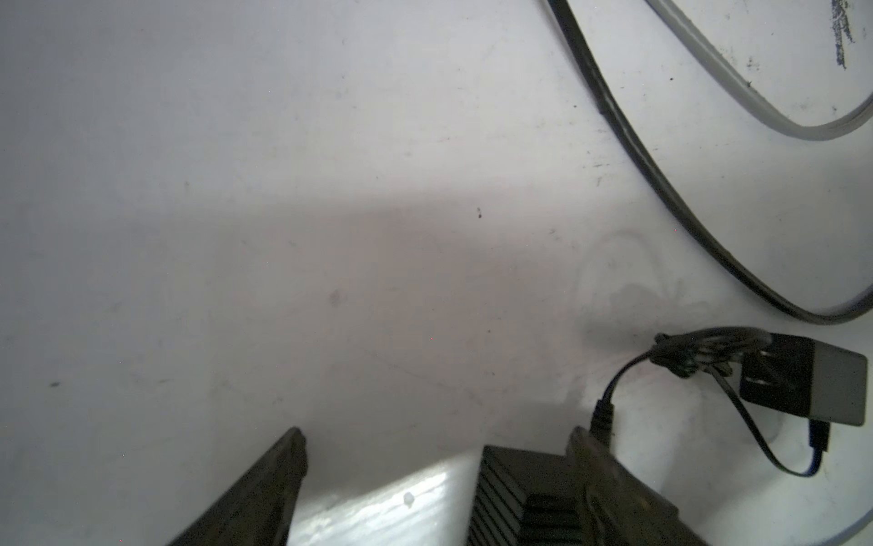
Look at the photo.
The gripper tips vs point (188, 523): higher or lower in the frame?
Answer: The gripper tips are higher in the frame.
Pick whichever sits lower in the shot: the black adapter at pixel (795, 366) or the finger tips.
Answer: In the shot, the finger tips appear lower than the black adapter at pixel (795, 366).
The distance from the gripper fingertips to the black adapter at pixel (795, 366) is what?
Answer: The black adapter at pixel (795, 366) is 17.5 centimeters away.
